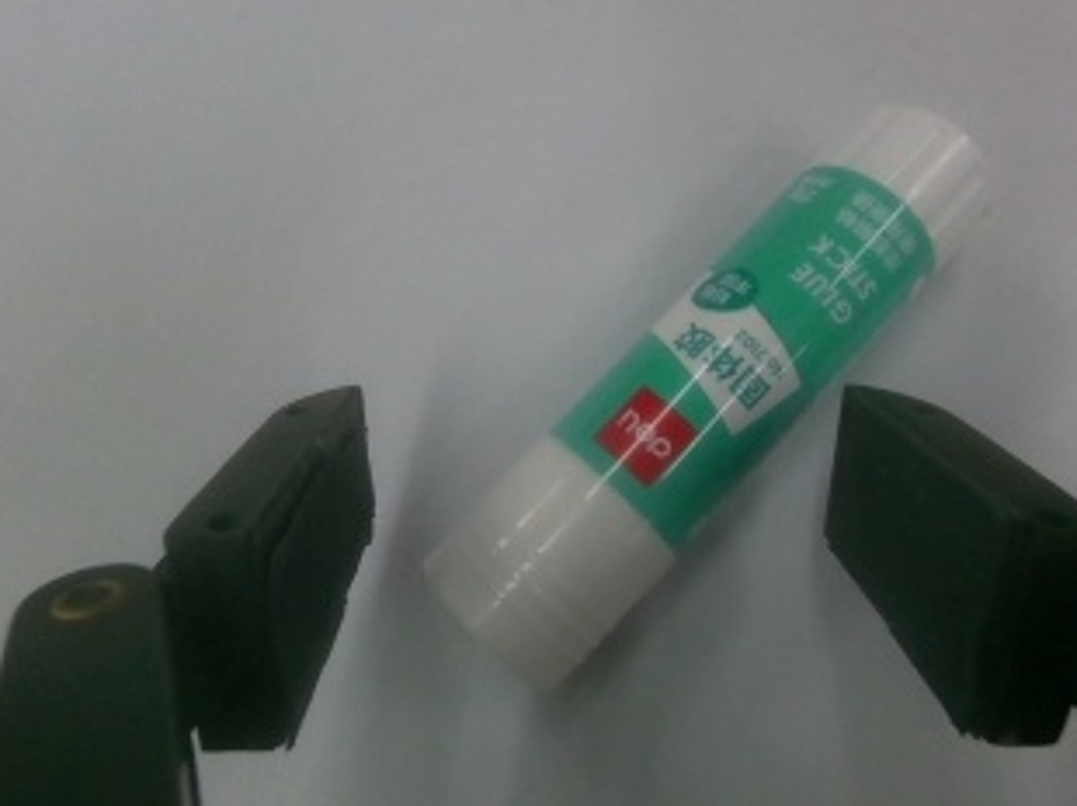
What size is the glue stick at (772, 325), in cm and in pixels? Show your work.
True size ≈ 10.1 cm
Opposite edges: (476, 637), (957, 131)
Apparent size = √((957 − 476)² + (637 − 131)²) = 698 px
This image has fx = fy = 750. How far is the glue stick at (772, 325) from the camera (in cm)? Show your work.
Depth = focal length × true size ÷ apparent size = 750 × 10.1 ÷ 698 = 10.9 cm
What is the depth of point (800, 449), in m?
0.123
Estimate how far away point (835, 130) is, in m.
0.133
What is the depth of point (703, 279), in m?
0.111
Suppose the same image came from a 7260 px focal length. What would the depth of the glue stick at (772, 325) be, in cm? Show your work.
Depth = focal length × true size ÷ apparent size = 7260 × 10.1 ÷ 698 = 105.1 cm
